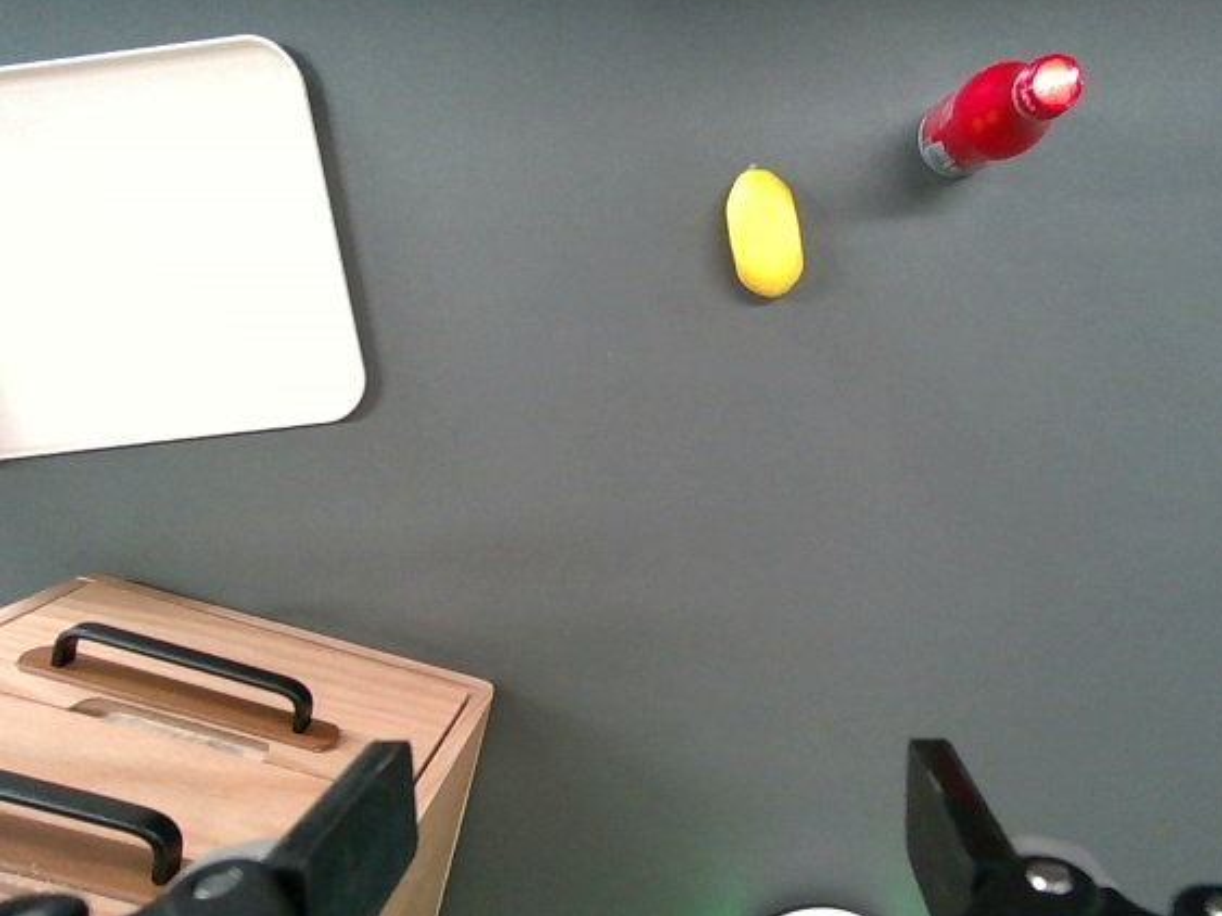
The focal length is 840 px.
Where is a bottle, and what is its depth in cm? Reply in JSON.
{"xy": [1001, 113], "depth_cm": 42.9}
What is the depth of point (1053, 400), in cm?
61.2
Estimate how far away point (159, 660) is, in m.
0.526
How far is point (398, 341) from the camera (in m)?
0.605
